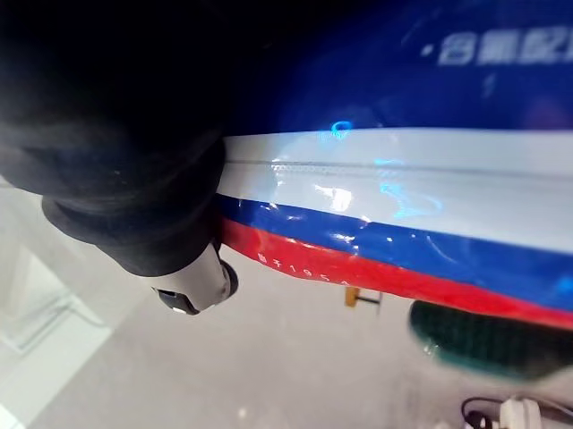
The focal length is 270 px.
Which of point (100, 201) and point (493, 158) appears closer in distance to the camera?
point (493, 158)

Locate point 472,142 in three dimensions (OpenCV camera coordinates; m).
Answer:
(0.034, -0.014, 0.047)

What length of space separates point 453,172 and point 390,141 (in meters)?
0.013

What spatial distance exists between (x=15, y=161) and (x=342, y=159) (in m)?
0.072

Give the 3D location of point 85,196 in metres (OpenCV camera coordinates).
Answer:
(-0.047, -0.007, 0.066)

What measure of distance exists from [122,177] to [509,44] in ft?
0.253

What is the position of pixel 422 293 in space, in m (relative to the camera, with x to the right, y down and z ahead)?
(0.037, 0.018, 0.071)

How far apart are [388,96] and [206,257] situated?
0.086 meters

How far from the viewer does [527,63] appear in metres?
0.042

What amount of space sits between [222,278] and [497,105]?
0.376ft

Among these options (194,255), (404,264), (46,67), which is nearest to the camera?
(46,67)

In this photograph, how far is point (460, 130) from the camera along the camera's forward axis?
0.048 metres

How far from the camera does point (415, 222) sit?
0.058m

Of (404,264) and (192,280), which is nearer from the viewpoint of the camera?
(404,264)

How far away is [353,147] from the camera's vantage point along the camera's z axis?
61mm

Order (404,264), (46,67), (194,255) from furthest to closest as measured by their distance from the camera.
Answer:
(194,255) → (404,264) → (46,67)

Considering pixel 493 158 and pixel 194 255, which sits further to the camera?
pixel 194 255

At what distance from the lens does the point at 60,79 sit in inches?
1.71

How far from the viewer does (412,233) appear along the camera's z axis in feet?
0.198

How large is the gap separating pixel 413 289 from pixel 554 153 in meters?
0.042

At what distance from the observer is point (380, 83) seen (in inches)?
2.19

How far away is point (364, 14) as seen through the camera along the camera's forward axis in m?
0.056

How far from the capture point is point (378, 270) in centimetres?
7.4
